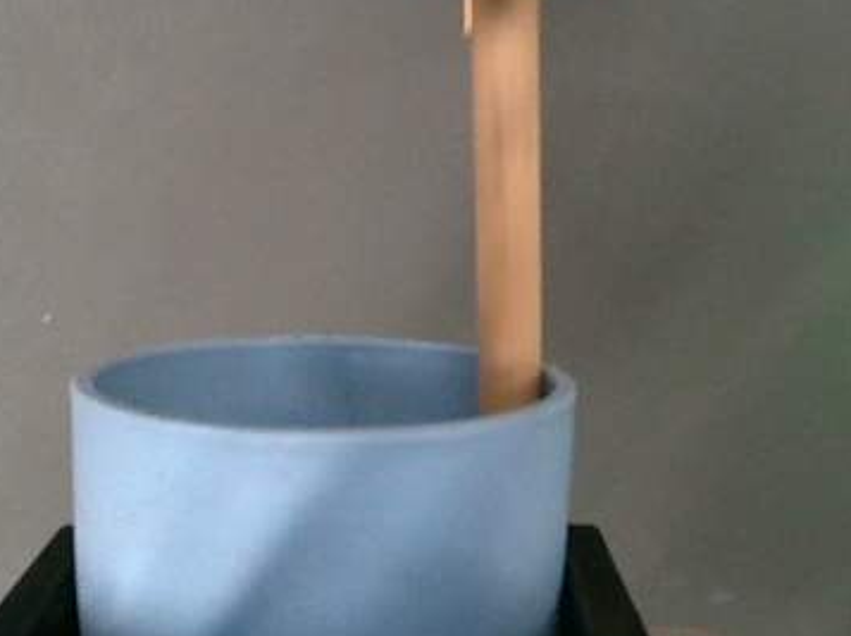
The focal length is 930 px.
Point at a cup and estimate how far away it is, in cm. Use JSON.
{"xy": [320, 546], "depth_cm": 11.2}
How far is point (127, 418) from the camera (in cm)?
11.8
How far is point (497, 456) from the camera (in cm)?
11.9
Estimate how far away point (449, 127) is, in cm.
49.2
